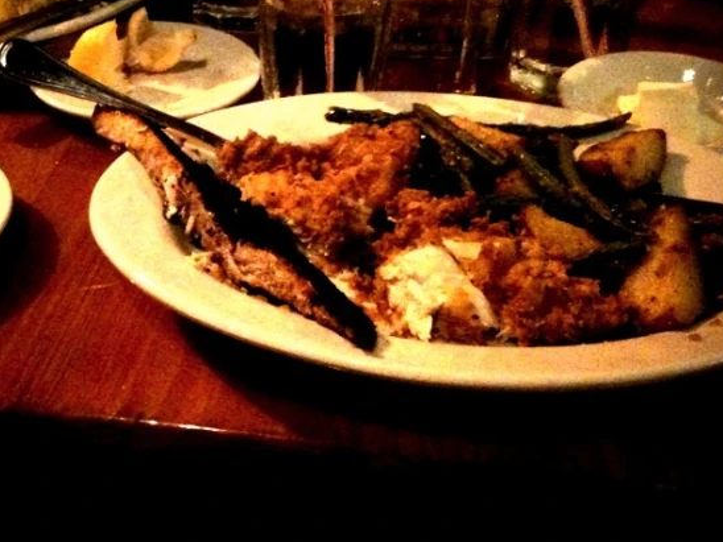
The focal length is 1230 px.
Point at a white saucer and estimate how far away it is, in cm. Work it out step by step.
Position in the image: (186, 81)
Endpoints: (44, 102), (257, 62)
Span in the image = sqrt((257 - 44)^2 + (102 - 62)^2) = 217 px
Real span: about 14.1 cm
Distance = focal length * real span / span in the image = 1230 * 14.1 / 217 = 79.9 cm
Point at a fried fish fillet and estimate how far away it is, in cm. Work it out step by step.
Position in the image: (219, 240)
Endpoints: (95, 116), (372, 346)
Span in the image = sqrt((372 - 95)^2 + (346 - 116)^2) = 360 px
Real span: about 18.0 cm
Distance = focal length * real span / span in the image = 1230 * 18.0 / 360 = 61.5 cm
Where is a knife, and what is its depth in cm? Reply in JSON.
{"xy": [58, 12], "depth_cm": 83.5}
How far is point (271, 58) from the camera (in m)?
0.80
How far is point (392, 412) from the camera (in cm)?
58.4
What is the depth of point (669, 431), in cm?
57.2
